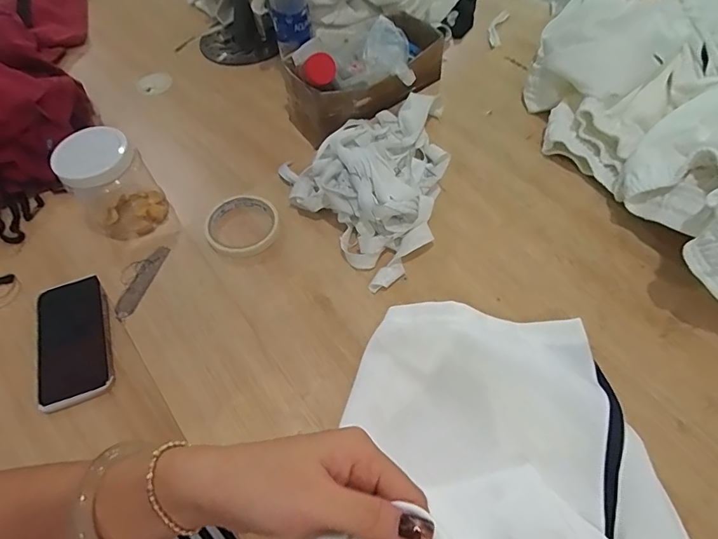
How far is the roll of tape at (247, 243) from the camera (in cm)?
54.4
